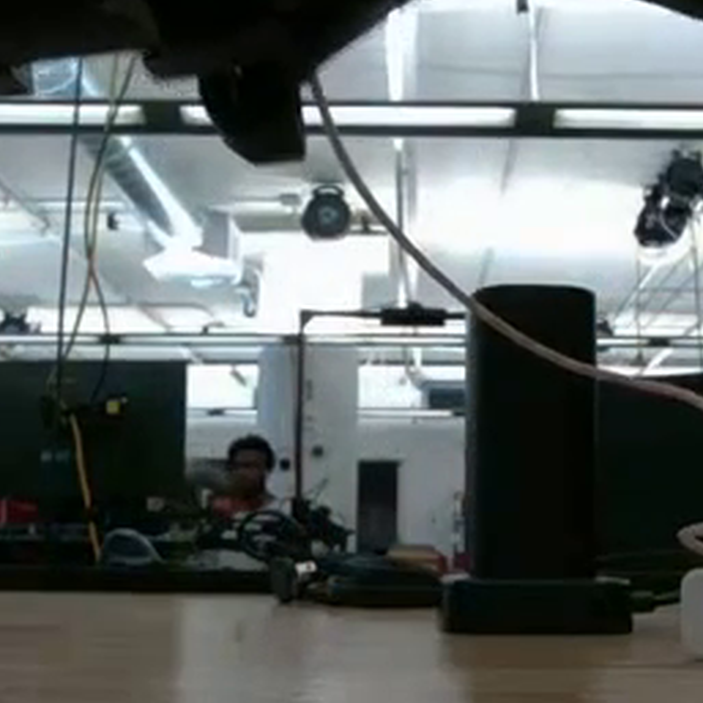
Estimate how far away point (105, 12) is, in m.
0.200
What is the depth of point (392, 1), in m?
0.224
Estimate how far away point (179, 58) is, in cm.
22.3
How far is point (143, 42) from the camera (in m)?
0.213
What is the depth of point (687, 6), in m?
0.218
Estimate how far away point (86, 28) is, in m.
0.204
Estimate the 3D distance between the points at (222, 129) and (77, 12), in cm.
8.3
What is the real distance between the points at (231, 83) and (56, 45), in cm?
6.4
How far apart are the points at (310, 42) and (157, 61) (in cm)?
3.9
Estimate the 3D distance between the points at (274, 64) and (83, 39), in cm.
8.9
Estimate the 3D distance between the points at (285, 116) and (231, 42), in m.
0.038
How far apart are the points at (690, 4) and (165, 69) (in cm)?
13.2
